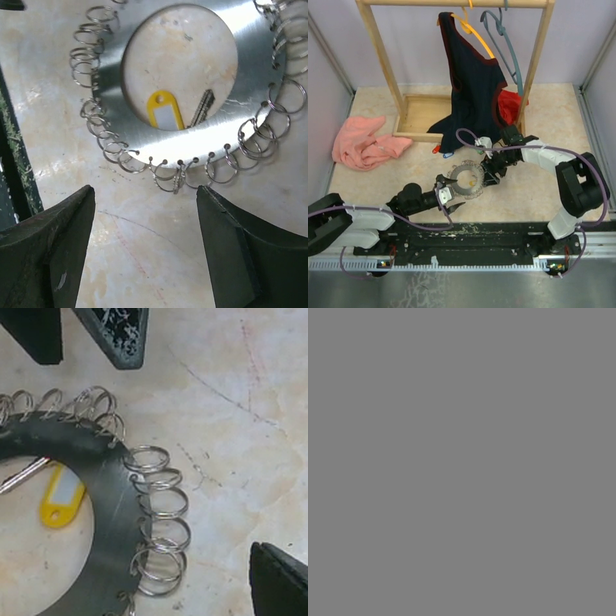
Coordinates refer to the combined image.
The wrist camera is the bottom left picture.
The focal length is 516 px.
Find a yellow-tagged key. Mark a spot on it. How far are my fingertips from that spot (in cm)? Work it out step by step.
Where the fingertips would meet: at (112, 558), depth: about 14.9 cm
Yellow-tagged key: at (61, 495), depth: about 25.4 cm
Forward = object depth - fingertip depth = 25.4 - 14.9 = 10.5 cm
Right of the fingertips: about -2.5 cm
Down from the fingertips: about -1.7 cm
Total distance = sqrt(forward^2 + right^2 + down^2) = sqrt(10.5^2 + (-2.5)^2 + (-1.7)^2) = 10.9 cm
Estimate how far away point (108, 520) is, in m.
0.24
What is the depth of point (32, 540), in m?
0.25
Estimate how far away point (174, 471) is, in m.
0.25
